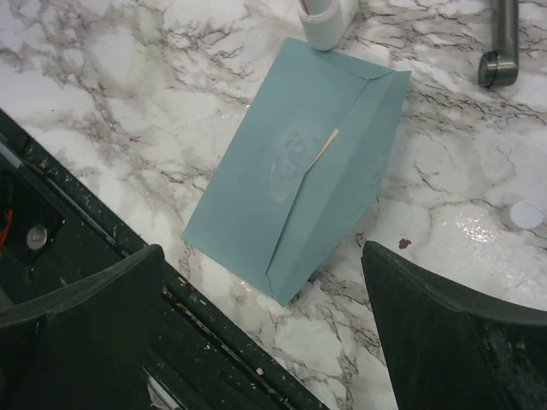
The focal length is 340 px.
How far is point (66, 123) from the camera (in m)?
0.398
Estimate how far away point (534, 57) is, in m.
0.252
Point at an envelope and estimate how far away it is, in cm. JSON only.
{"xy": [299, 174], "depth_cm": 29.5}
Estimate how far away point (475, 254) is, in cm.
24.5
